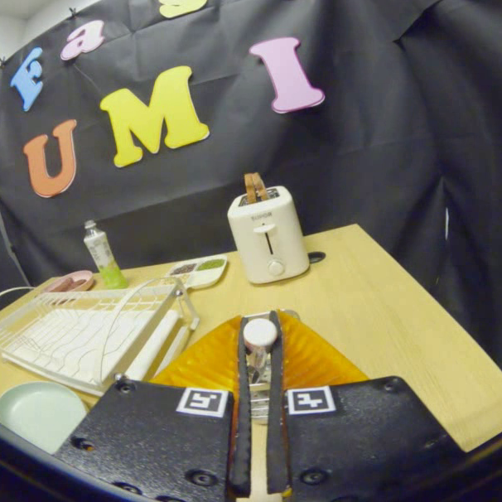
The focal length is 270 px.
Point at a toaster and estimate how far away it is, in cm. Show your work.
Location: (266, 227)
Endpoints: (236, 244), (299, 226)
Span in pixels = √((299 − 236)² + (244 − 226)²) = 66 px
Real span ≈ 11.4 cm
Depth = focal length × real span / span in pixels = 270 × 11.4 / 66 = 46.6 cm
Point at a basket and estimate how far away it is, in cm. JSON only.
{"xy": [82, 336], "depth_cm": 33.6}
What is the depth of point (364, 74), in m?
0.64
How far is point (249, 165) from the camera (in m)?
0.72
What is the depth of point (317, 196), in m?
0.73
